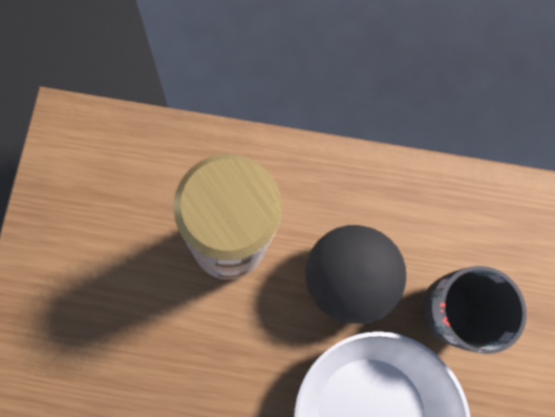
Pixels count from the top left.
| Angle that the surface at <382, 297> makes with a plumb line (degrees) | 53 |
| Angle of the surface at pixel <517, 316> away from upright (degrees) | 2 |
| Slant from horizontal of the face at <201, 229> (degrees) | 0 |
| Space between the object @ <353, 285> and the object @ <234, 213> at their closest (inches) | 1.1 |
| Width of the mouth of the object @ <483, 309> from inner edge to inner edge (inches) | 1.9 |
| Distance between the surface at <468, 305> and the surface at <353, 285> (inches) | 4.5 |
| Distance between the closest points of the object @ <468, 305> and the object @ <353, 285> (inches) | 0.7 |
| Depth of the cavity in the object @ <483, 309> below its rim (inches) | 2.1 |
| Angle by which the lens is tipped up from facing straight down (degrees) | 14 |
